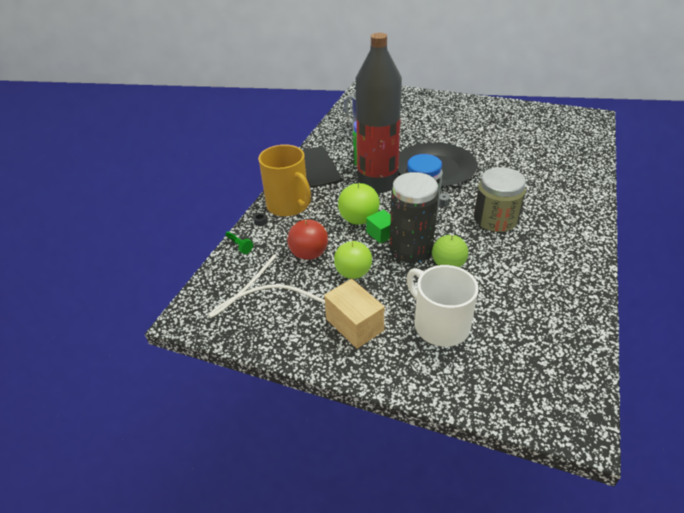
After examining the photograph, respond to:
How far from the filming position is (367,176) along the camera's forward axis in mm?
1095

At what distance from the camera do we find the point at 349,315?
2.579 feet

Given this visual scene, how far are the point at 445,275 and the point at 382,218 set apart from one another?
8.48 inches

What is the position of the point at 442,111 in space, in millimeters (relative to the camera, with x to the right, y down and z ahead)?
(263, -379, 1380)

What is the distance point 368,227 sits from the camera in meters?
1.003

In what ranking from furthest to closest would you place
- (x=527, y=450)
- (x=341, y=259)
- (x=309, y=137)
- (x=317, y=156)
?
(x=309, y=137) > (x=317, y=156) > (x=341, y=259) > (x=527, y=450)

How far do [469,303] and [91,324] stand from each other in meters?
1.725

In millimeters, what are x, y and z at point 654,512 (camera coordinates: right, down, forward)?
(853, 699, 1439)

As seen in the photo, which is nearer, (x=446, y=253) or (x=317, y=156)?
(x=446, y=253)

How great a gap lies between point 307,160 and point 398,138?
0.809ft

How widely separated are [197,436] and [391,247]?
1065 millimetres

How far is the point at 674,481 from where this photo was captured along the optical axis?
149.9 cm

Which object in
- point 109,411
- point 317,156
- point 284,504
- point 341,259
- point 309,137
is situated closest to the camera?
point 341,259

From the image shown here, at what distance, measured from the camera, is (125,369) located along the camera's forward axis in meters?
1.864

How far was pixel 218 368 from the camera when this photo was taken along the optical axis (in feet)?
6.075

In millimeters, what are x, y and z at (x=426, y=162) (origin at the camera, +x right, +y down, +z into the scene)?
(154, -171, 962)

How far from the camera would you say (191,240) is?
7.835 ft

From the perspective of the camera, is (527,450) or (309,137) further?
(309,137)

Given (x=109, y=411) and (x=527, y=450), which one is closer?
(x=527, y=450)

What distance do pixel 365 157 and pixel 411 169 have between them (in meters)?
0.145

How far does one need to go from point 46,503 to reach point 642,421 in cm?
180.3

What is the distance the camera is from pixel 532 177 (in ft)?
3.734

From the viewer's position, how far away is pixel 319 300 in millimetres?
885
